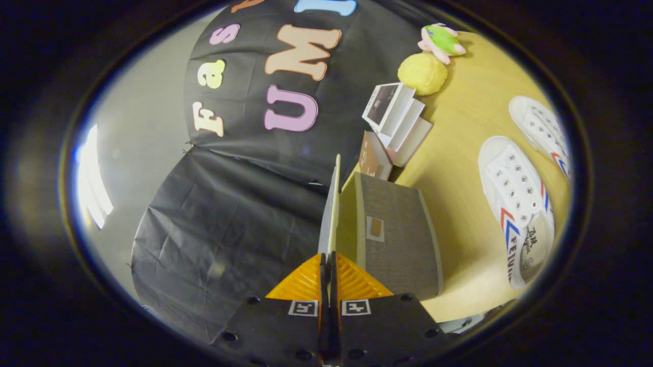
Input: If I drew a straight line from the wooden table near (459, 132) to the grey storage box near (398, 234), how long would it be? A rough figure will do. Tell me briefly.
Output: approx 268 mm
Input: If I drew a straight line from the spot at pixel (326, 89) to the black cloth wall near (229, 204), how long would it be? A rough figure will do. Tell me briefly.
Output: approx 914 mm
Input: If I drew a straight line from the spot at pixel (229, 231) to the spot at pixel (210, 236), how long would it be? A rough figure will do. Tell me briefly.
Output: approx 136 mm
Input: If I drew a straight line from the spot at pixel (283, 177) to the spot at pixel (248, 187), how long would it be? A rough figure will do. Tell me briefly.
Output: approx 247 mm
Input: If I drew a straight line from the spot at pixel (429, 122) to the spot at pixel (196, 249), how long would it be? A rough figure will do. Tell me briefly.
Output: approx 1238 mm
